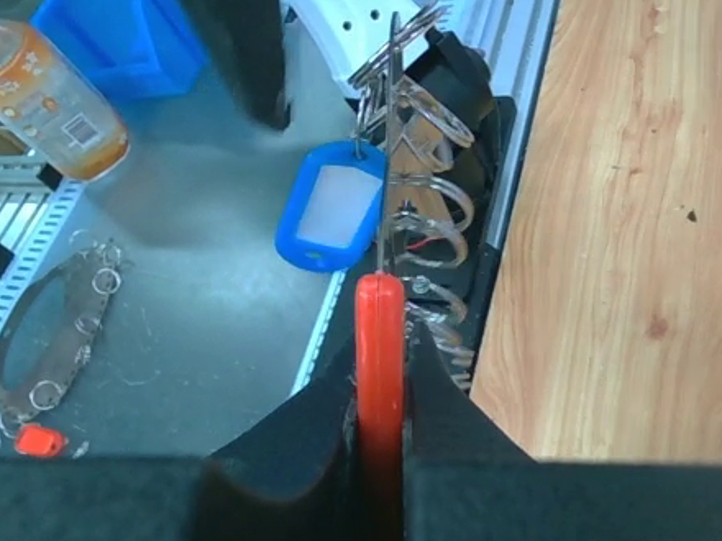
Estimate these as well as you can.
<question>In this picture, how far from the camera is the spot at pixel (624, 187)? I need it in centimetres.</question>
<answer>I'd estimate 50.6 centimetres.</answer>
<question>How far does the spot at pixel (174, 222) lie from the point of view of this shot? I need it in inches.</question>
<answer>The depth is 26.7 inches.</answer>
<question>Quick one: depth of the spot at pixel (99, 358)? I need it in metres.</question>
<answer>0.622 metres or so.</answer>
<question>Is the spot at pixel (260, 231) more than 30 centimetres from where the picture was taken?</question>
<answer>Yes</answer>
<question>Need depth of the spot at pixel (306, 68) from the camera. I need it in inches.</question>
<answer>It's about 28.6 inches away.</answer>
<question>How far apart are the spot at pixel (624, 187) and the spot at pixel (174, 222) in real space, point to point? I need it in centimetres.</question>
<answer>The distance is about 40.7 centimetres.</answer>
